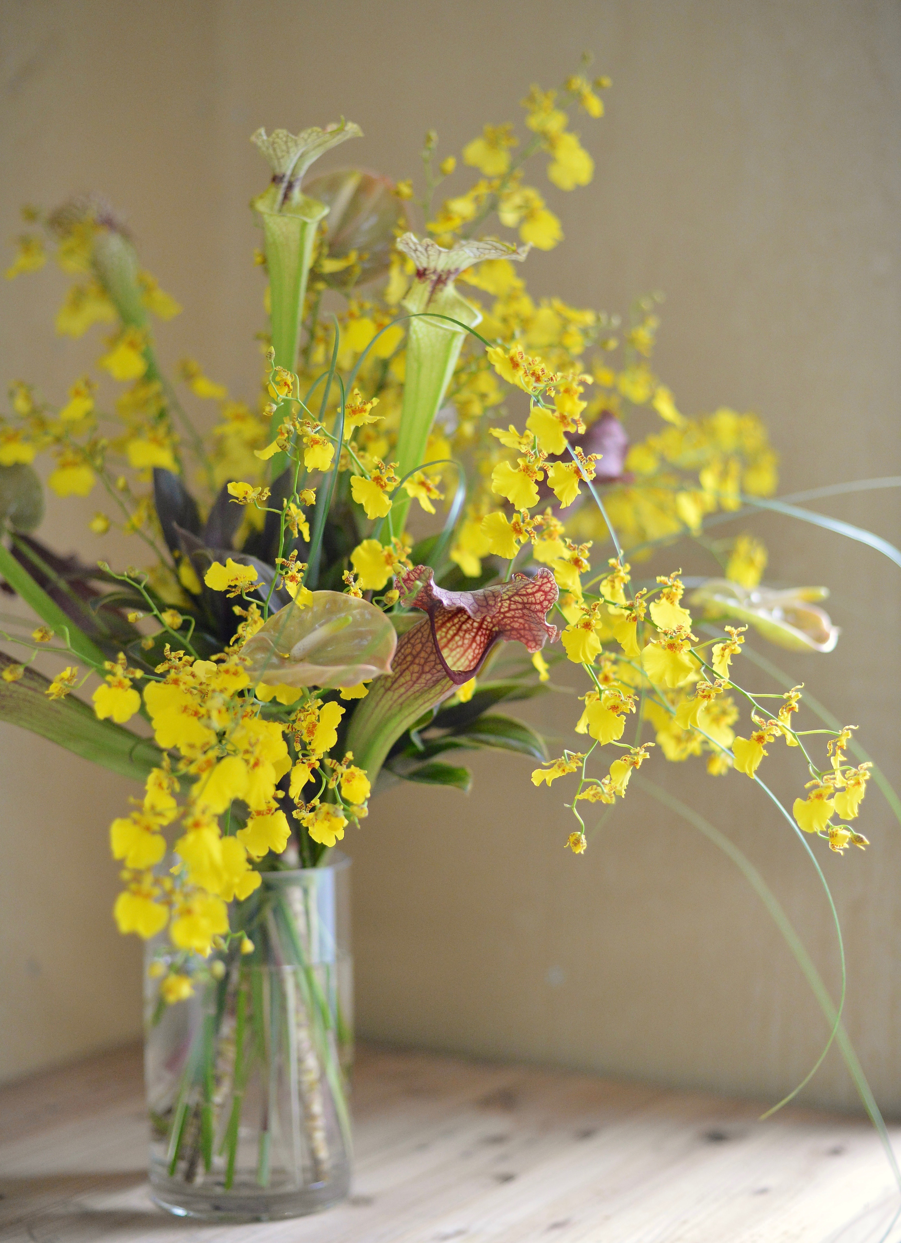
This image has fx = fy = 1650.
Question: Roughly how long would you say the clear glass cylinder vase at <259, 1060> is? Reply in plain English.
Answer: Based on the photo, the length of the clear glass cylinder vase at <259, 1060> is estimated at 199 mm.

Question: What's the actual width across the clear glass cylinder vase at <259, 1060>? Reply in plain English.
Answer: A grasp on the clear glass cylinder vase at <259, 1060> requires a jaw opening of about 115 mm.

